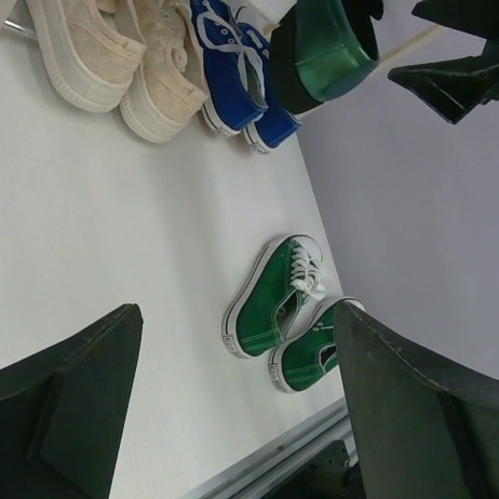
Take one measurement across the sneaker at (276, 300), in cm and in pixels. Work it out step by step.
Physical span ≈ 8.6 cm
Edge pixels: (249, 276), (295, 317)
Span in pixels = √((295 - 249)² + (317 - 276)²) = 62 px
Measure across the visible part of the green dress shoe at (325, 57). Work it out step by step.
Physical span ≈ 11.4 cm
Edge pixels: (270, 57), (378, 57)
Span in pixels = 378 - 270 = 108 px
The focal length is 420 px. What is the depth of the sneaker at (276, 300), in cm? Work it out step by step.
Distance = focal length · physical span / span in pixels = 420 · 8.6 / 62 = 58.3 cm
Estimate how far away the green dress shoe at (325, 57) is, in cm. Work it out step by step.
Distance = focal length · physical span / span in pixels = 420 · 11.4 / 108 = 44.3 cm
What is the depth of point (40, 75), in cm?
44.0
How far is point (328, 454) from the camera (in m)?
0.595
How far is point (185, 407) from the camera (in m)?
0.453
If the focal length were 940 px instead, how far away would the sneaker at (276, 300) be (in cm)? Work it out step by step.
Distance = focal length · physical span / span in pixels = 940 · 8.6 / 62 = 130.4 cm
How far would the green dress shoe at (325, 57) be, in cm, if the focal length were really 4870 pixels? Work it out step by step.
Distance = focal length · physical span / span in pixels = 4870 · 11.4 / 108 = 514.1 cm
